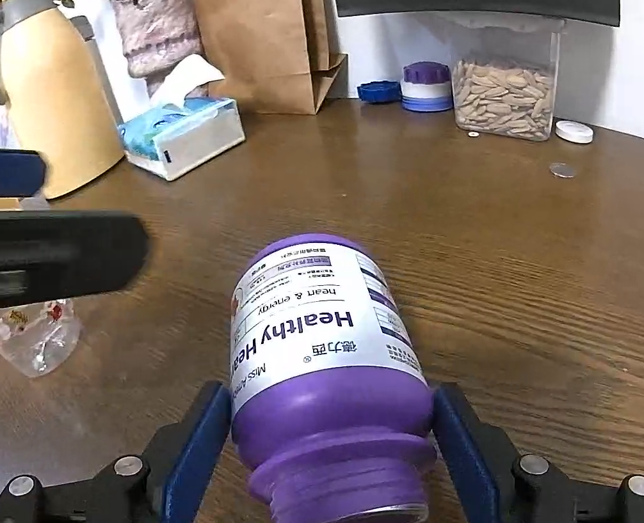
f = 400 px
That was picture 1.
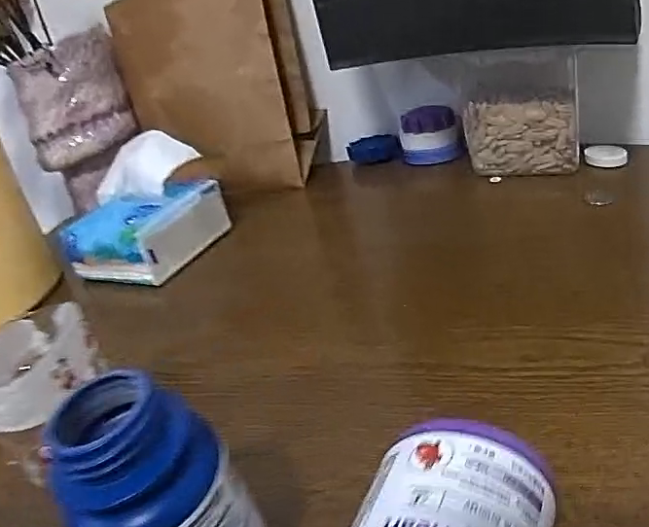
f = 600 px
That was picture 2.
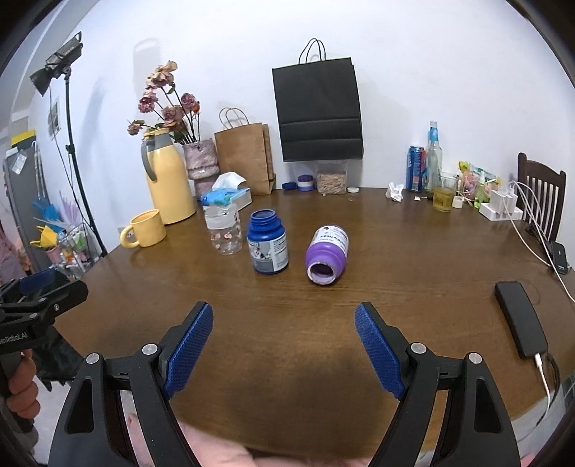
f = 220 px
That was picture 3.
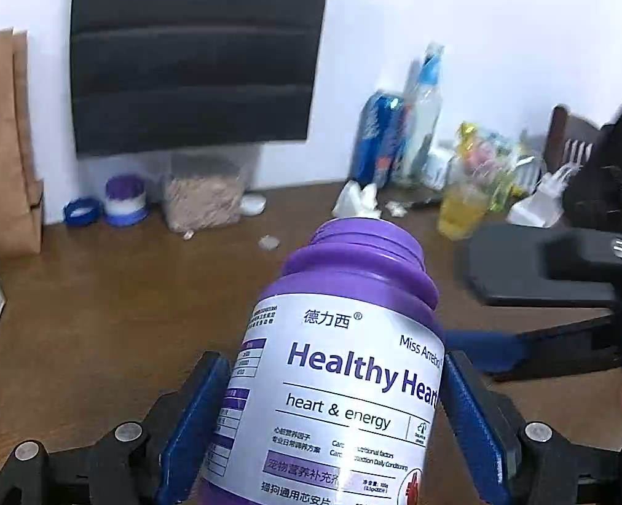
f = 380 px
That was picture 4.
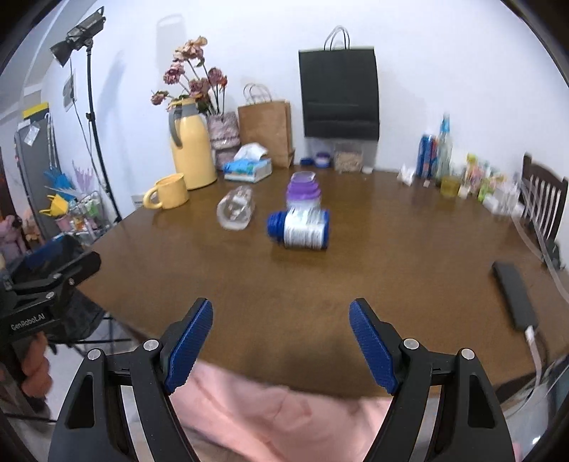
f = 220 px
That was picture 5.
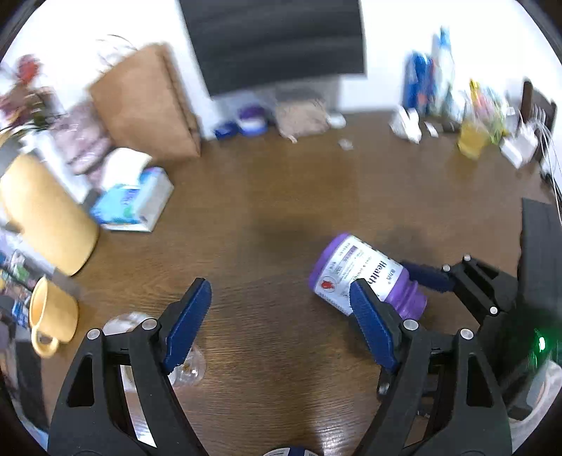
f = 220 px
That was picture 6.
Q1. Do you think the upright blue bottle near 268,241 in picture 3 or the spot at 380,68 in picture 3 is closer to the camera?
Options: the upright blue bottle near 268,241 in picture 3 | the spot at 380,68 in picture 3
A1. the upright blue bottle near 268,241 in picture 3

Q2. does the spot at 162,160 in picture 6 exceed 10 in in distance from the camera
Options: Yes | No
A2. Yes

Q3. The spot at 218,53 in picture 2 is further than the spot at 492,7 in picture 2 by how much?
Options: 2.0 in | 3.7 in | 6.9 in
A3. 6.9 in

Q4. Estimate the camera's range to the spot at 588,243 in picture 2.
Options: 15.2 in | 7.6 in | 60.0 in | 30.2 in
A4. 15.2 in

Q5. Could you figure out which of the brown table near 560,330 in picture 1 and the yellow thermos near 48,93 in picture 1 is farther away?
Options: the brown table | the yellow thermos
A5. the yellow thermos

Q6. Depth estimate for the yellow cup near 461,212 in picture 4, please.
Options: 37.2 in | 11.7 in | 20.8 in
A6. 20.8 in

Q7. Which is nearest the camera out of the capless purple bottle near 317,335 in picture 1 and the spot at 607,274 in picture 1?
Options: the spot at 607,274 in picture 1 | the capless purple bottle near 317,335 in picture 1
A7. the capless purple bottle near 317,335 in picture 1

